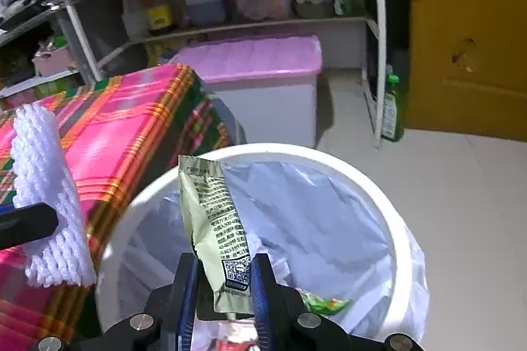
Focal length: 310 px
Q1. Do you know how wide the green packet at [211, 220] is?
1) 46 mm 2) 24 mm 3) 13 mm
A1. 2)

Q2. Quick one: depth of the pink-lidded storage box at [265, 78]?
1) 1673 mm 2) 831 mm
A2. 2)

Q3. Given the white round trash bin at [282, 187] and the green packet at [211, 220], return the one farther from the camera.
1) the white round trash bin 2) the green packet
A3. 1)

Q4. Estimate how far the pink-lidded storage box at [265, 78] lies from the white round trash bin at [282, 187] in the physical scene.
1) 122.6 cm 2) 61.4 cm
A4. 2)

